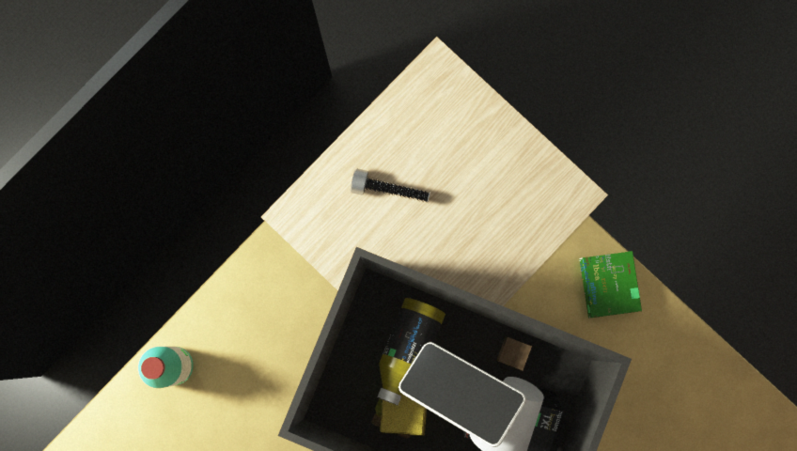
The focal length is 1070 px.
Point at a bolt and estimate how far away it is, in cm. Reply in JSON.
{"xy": [366, 182], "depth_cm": 157.9}
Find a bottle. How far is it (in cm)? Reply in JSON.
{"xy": [407, 344], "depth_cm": 143.1}
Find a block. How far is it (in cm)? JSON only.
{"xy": [513, 353], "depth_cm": 153.9}
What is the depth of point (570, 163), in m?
1.610
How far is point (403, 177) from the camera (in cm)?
160.8
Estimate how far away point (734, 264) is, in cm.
248.1
